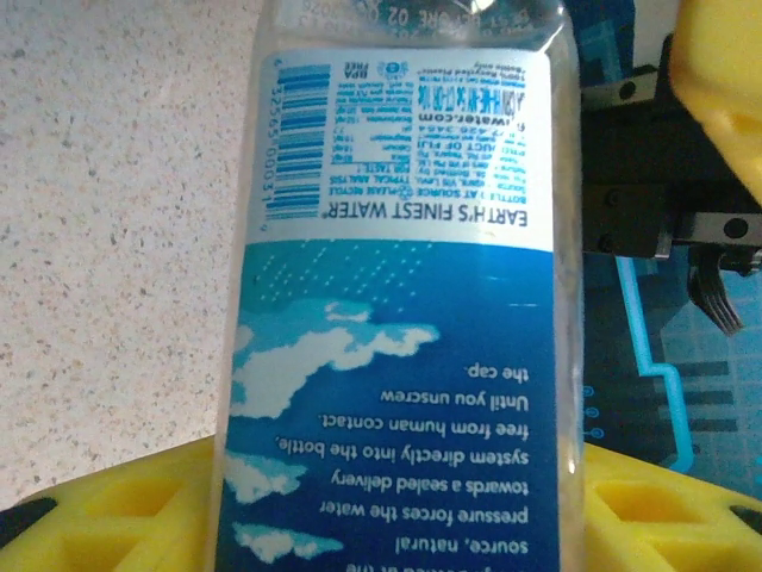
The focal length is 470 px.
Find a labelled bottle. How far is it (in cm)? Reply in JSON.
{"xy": [400, 434], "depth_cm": 5.5}
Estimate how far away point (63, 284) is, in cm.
22.3
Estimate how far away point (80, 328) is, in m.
0.227
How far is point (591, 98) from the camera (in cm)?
16.7
